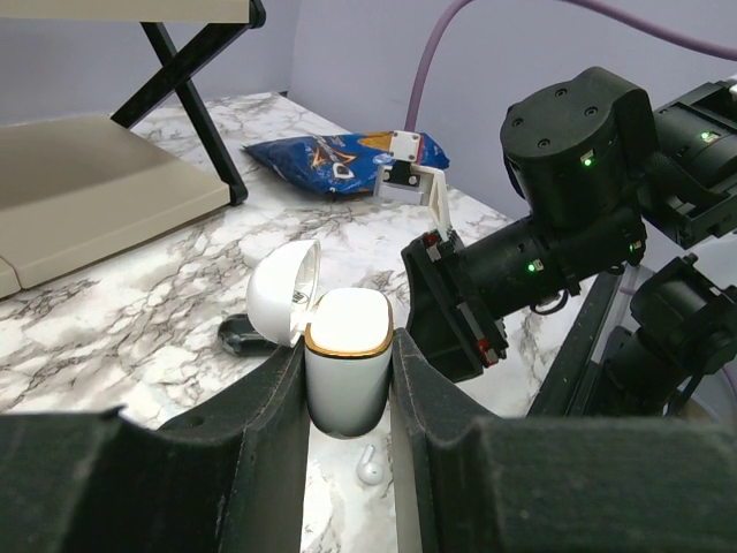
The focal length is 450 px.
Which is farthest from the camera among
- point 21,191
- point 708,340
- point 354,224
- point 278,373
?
point 354,224

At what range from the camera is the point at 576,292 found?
29.5cm

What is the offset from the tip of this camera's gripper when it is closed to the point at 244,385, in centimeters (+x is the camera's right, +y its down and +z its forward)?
(-2.1, 0.3, -5.4)

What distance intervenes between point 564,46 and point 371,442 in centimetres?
61.7

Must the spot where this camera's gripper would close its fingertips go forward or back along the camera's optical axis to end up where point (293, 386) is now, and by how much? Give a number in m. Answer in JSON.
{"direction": "back", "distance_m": 0.050}

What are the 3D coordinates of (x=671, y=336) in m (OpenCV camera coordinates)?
(0.266, 0.049, 0.396)

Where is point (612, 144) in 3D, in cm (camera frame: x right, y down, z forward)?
(12.3, -7.0, 22.8)

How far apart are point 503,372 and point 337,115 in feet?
2.178

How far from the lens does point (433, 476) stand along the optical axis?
0.048 m

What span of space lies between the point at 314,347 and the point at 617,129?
20.9 cm

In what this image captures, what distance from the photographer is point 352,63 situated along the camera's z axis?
85.4cm

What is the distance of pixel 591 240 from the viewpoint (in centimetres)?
26.9

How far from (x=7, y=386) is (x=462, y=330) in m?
0.321

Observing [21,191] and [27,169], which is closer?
[21,191]

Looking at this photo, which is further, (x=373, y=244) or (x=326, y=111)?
(x=326, y=111)

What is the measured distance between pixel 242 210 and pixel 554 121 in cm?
41.7

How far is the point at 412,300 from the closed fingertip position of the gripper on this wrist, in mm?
165

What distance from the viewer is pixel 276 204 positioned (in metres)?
0.592

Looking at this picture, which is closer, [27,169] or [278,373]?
[278,373]

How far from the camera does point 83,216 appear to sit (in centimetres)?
43.4

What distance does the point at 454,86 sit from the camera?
761mm

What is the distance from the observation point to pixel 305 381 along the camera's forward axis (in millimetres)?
116

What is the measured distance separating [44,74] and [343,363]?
27.21 inches

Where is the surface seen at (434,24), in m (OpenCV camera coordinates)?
(0.104, -0.424, 0.738)

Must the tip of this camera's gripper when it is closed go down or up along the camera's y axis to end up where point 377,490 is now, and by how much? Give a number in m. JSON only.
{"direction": "down", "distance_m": 0.134}

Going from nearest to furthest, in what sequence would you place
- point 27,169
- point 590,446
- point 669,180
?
point 590,446, point 669,180, point 27,169

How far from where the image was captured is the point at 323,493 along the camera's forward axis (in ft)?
1.039
